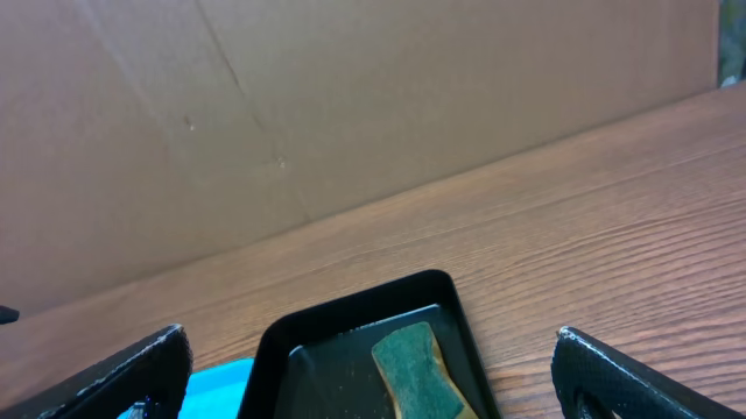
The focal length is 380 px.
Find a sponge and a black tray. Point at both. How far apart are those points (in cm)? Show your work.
Sponge: pixel (408, 356), depth ≈ 28.2 cm
Black tray: pixel (315, 380), depth ≈ 34.0 cm
Gap across the image ≈ 9.0 cm
Depth gap = 34.0 − 28.2 = 5.8 cm
Distance = √(gap across the image² + depth gap²) = √(9.0² + 5.8²) = 10.7 cm
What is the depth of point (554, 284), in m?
0.336
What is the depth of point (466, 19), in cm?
51.7
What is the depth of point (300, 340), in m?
0.380
